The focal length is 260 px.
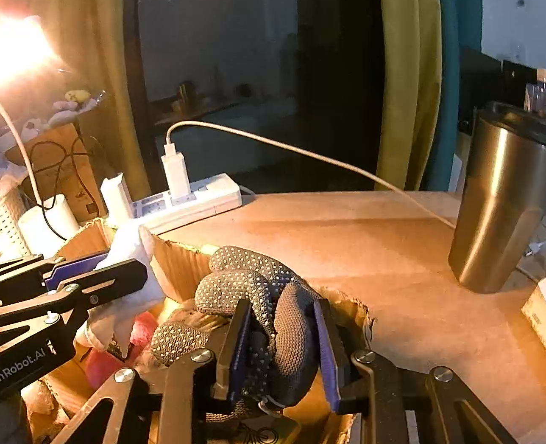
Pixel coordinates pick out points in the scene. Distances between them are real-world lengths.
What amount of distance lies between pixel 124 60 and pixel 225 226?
14.14 inches

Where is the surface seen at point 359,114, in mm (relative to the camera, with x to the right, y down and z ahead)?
(257, -329, 713)

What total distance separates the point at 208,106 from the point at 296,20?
1.104 ft

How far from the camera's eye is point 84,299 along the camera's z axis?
0.324 ft

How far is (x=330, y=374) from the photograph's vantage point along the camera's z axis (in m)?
0.070

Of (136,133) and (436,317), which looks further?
(136,133)

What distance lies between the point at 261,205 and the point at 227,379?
29.8 cm

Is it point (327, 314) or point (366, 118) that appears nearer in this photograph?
point (327, 314)

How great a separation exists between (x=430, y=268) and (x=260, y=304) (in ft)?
0.651

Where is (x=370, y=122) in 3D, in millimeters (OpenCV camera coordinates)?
(297, -313, 727)

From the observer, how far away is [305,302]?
11.5cm

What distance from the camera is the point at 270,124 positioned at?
683 millimetres

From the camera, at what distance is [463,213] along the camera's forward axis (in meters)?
0.187

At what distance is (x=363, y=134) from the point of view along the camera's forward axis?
750 mm

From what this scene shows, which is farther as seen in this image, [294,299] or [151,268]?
[151,268]

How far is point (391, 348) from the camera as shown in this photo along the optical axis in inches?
6.39

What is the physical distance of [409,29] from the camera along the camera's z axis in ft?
1.632

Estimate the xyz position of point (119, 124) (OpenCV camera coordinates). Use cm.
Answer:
(-27.7, -17.9, 39.0)

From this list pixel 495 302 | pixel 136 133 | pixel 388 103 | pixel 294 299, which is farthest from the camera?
pixel 388 103

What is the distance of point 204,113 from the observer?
23.70 inches

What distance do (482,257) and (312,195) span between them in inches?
9.44

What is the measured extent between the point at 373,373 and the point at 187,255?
0.142 m

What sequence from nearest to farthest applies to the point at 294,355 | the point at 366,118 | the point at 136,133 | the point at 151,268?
the point at 294,355 < the point at 151,268 < the point at 136,133 < the point at 366,118
